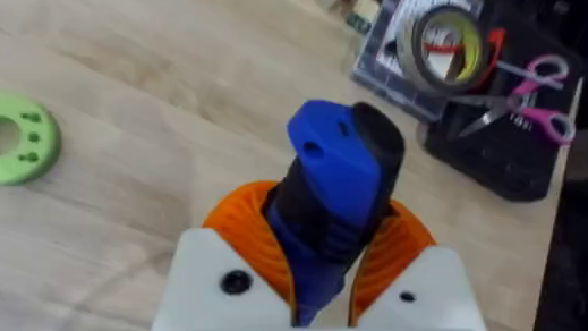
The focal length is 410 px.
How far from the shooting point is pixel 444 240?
1.749ft

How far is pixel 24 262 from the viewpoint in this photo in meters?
0.406

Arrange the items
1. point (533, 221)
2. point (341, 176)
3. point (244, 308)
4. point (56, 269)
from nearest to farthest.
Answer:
point (244, 308)
point (341, 176)
point (56, 269)
point (533, 221)

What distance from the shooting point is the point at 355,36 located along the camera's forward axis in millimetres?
541

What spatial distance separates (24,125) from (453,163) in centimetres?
48.3

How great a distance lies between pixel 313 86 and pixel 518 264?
14.88 inches

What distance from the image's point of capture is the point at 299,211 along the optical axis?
172mm

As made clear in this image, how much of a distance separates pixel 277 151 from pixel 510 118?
11.66 inches

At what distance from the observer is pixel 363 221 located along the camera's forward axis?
0.551 feet

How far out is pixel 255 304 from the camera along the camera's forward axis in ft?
0.423

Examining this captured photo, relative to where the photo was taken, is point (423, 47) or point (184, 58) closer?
point (184, 58)

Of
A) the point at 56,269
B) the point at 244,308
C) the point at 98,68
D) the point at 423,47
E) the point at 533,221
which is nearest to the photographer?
the point at 244,308

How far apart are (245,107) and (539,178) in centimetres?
38.4

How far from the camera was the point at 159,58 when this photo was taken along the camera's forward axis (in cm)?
46.9

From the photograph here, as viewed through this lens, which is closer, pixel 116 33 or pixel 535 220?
pixel 116 33

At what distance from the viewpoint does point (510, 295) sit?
0.551 metres

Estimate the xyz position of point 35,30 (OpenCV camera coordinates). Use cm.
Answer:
(-26.2, -13.7, 43.9)

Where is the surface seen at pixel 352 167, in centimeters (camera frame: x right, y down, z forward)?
(2.3, 0.1, 16.0)

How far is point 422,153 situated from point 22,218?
0.456 meters

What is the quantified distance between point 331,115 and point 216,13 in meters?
0.380

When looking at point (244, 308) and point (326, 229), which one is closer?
point (244, 308)

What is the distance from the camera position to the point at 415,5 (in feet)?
1.734

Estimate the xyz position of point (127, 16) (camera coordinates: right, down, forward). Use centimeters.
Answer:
(-18.1, -16.2, 46.6)
